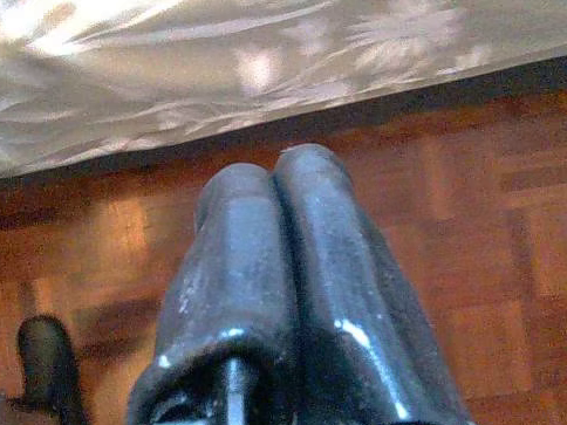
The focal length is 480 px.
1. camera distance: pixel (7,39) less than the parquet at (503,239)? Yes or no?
yes
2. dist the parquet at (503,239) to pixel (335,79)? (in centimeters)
40.5 centimeters
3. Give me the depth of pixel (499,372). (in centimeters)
68.7 centimeters
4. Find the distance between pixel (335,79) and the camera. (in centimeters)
39.6 centimeters
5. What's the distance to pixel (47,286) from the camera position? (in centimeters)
67.3 centimeters
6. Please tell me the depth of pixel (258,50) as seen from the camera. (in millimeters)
331 millimeters
